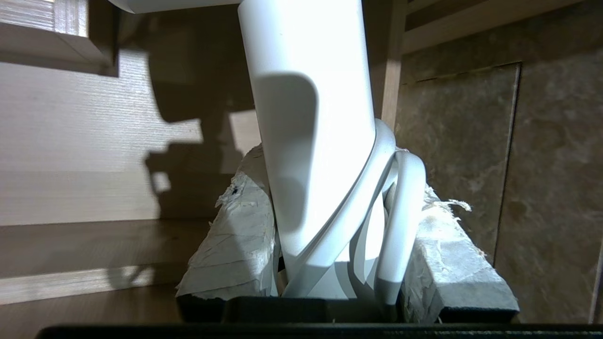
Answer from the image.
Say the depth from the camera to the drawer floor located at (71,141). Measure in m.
0.312
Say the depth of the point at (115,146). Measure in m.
0.327
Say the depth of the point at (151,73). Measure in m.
0.337
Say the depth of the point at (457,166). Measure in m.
0.372
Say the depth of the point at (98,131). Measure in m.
0.320
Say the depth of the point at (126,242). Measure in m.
0.280
